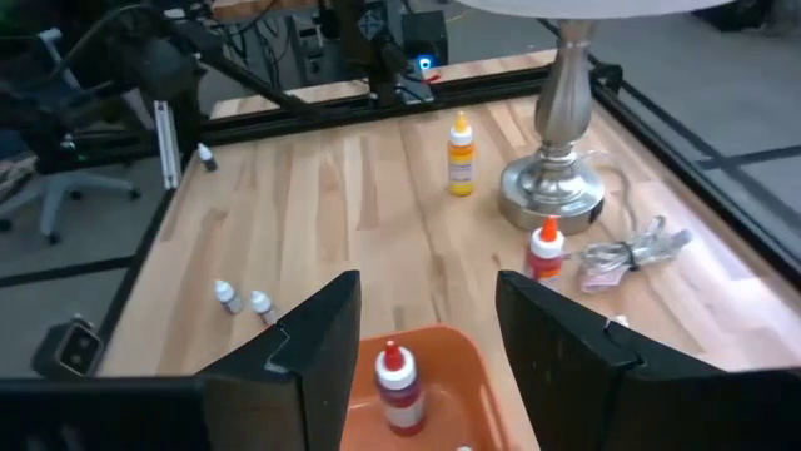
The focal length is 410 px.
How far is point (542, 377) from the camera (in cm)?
8.6
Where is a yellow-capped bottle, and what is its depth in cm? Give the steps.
Pixel: (459, 144)
Endpoints: (461, 112), (461, 194)
Apparent size = 194 - 112 = 82 px
Actual size ≈ 11.1 cm
Depth = focal length · actual size / apparent size = 410 · 11.1 / 82 = 55.5 cm
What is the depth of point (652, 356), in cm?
6.4
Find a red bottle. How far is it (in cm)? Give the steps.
Pixel: (396, 370)
Endpoints: (380, 393), (419, 383)
Apparent size = √((419 - 380)² + (393 - 383)²) = 40 px
Actual size ≈ 2.9 cm
Depth = focal length · actual size / apparent size = 410 · 2.9 / 40 = 29.7 cm
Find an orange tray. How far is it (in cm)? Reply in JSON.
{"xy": [463, 415], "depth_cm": 34.7}
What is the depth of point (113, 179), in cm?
210.6
